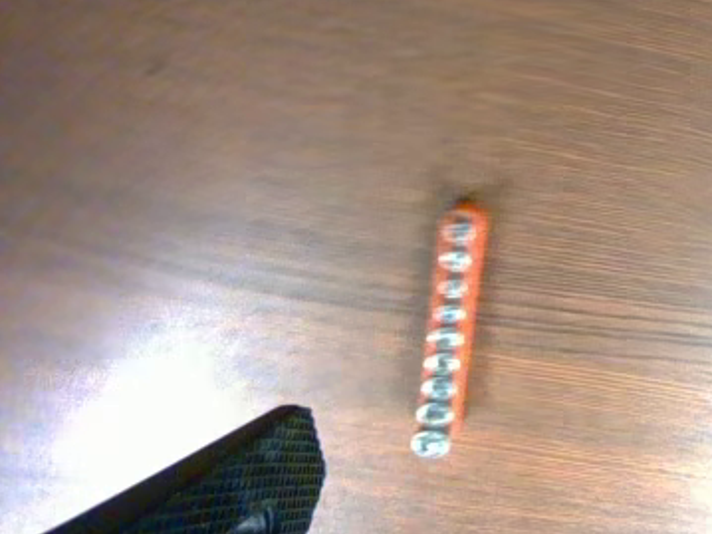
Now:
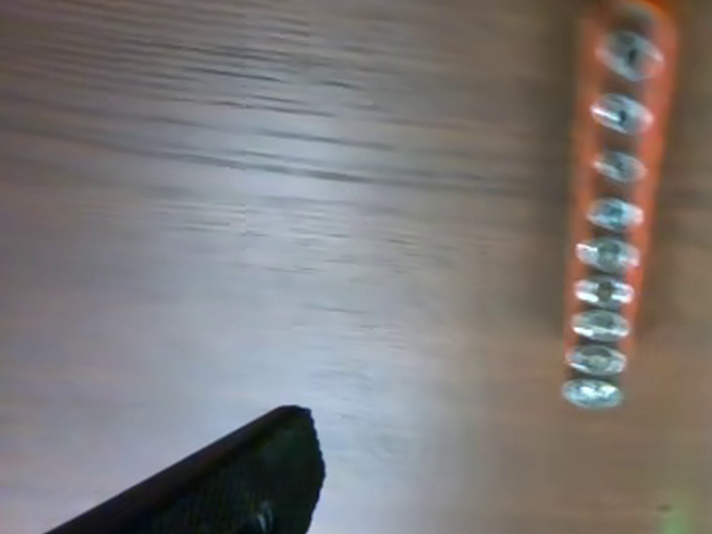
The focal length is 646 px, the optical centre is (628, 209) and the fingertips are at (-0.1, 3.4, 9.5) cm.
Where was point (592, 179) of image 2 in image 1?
[437, 295]
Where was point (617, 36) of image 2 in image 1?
[456, 227]
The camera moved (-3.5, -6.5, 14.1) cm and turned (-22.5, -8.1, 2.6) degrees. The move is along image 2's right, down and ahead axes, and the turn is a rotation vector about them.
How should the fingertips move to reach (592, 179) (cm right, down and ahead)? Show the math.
In image 1: (437, 295)
Lens distortion: small
Without the rotation = (437, 295) rotated by (22.5, 8.1, -2.6) degrees = (529, 44)
Parallax in y = 44 - 179 = -135 px
Pixels from centre = 44 - 209 = -165 px
Depth = (focal length * move down - pixels from centre * move ahead) / parallax = (646 * (-6.5) - (-165) * 14.1) / (-135) = (-4199 - (-2326.5)) / (-135) = -1872.5 / (-135) = 13.9 cm
Right of the camera = (x - centre x) * depth / focal length = (592 - 628) * 13.9 / 646 = -0.8 cm
Down from the camera = (y - centre y) * depth / focal length = (179 - 209) * 13.9 / 646 = -0.6 cm
Offset = (right, down, depth) - fingertips = (-0.8, -0.6, 13.9) - (-0.1, 3.4, 9.5) = (-0.7, -4.0, 4.4) cm
If I closed now, would that point be between the fingertips? no
